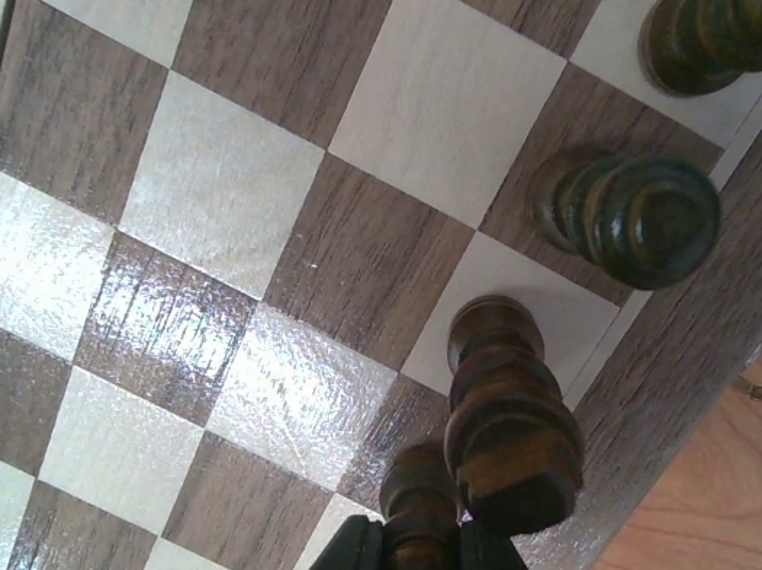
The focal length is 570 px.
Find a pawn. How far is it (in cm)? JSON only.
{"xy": [640, 216], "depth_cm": 5.3}
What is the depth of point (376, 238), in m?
0.102
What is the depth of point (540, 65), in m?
0.092
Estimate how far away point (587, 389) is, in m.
0.108
